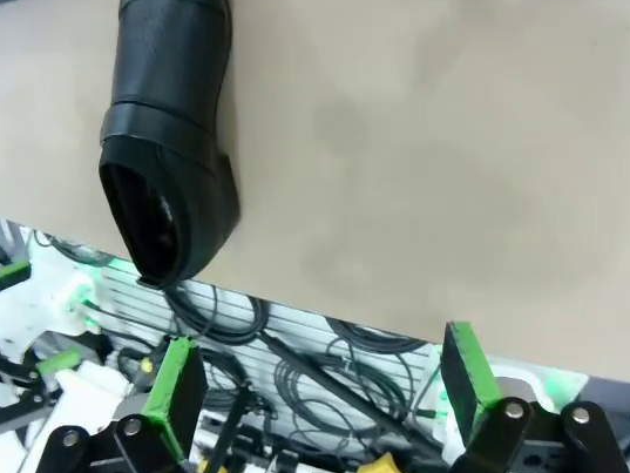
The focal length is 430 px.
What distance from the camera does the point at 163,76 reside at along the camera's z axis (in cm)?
23.8

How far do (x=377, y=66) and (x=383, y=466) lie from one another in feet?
2.277

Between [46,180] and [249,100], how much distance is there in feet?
0.973

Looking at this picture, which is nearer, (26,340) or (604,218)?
(604,218)

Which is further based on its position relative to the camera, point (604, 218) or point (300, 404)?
point (300, 404)

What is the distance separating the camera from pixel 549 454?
0.272 ft

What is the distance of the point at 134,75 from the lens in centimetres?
23.7

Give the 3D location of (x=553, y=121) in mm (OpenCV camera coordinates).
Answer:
(153, -74, 238)

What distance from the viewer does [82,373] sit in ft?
3.079

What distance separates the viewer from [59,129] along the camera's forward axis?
37.7 cm

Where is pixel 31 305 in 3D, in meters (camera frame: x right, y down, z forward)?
(-0.506, 0.121, 0.634)

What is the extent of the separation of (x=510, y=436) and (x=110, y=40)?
0.374 metres

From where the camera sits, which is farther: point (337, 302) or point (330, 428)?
point (330, 428)

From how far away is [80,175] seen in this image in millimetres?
402

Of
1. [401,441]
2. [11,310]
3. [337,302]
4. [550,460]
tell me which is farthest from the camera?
[401,441]

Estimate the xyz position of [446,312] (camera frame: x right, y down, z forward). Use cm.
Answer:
(11.2, 6.5, 34.8)

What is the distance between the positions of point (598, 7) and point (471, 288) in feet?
0.758

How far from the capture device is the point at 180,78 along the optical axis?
0.796ft

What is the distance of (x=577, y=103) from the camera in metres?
0.225

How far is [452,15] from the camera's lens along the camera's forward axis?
22.5 centimetres

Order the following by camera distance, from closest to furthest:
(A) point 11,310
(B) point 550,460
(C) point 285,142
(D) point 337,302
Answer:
1. (B) point 550,460
2. (C) point 285,142
3. (D) point 337,302
4. (A) point 11,310

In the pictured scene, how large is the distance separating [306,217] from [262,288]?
99 mm
